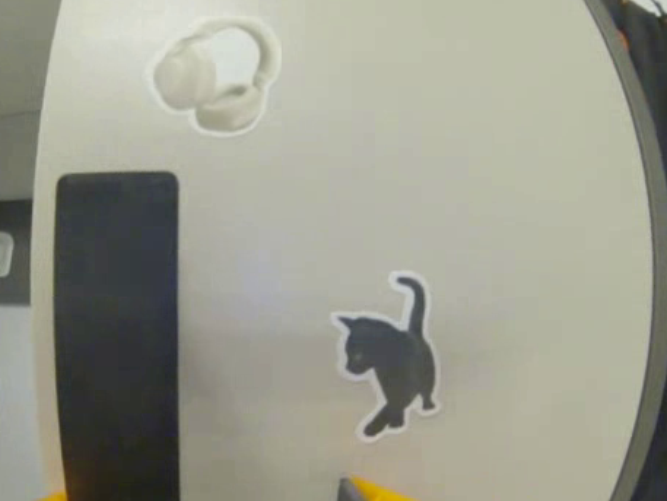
Could you work out the distance between the point at column 251, row 273 and the point at column 422, row 237 (centimetres)? Number only.

5.8

How far off is the point at column 477, row 105 from whoever took this picture (centimetres)? Number only.

16.4

Next, the distance between the point at column 415, row 177 and the point at column 550, row 32. Use centimetres. Number only.

12.3

Identify whichever of the point at column 365, row 500 and the point at column 550, row 32 lies farther from the camera.

point at column 550, row 32

Could you estimate how far the point at column 251, row 273 is from the camera (centimetres)? Number only.

13.9

Report the depth value at the point at column 422, row 237. Use centimetres. Number only.

15.3

Along the viewing direction, how far away is the point at column 286, row 154 (centimetres)? Number only.

14.5

Depth estimate for the point at column 415, row 177, please. Use centimetres. Number only.

15.5

